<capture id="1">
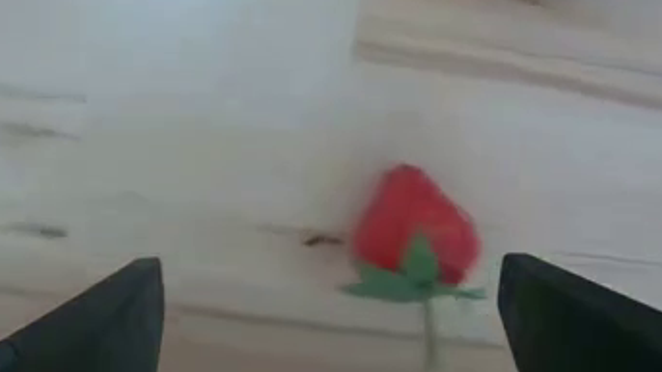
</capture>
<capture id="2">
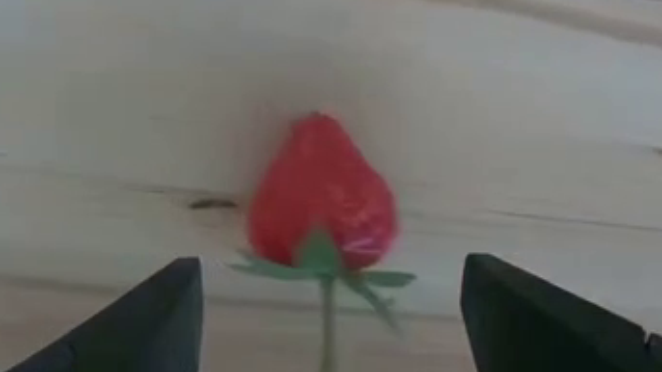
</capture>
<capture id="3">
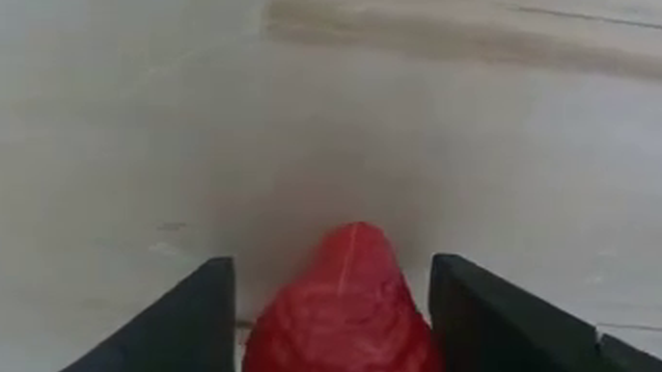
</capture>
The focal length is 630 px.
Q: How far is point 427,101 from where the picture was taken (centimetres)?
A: It's 11 cm away.
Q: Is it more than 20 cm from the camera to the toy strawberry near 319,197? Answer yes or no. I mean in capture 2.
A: no
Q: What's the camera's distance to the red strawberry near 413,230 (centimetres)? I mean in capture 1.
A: The depth is 15 cm.
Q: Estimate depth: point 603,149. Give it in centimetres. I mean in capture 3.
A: Estimated at 11 cm.
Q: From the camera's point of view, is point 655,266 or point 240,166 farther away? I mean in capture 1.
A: Point 655,266 is farther.
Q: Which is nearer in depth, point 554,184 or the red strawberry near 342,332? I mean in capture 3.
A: Closer: the red strawberry near 342,332
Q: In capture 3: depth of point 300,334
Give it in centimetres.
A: 9 cm from the camera.
